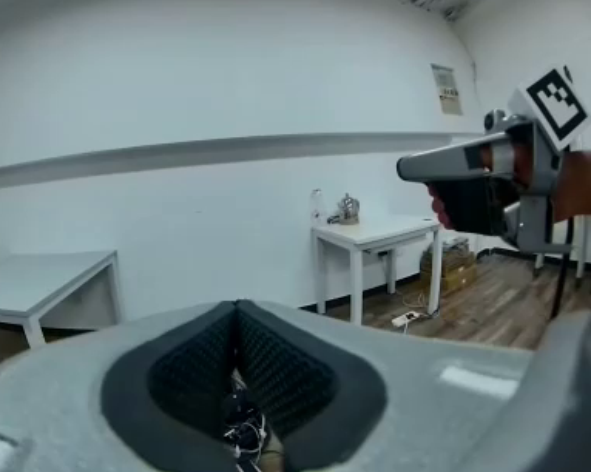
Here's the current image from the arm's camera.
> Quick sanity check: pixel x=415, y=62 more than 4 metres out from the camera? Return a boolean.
False
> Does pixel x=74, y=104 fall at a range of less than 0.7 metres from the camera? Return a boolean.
False
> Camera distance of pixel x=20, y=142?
In camera coordinates, pixel x=20, y=142 has a depth of 0.86 metres.
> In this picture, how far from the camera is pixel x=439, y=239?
The image puts pixel x=439, y=239 at a depth of 1.71 metres.
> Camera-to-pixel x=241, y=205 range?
The depth of pixel x=241, y=205 is 1.70 metres.
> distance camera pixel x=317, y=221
The distance from the camera to pixel x=317, y=221 is 1.90 metres.
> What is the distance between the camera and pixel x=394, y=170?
The camera sees pixel x=394, y=170 at a depth of 2.17 metres.
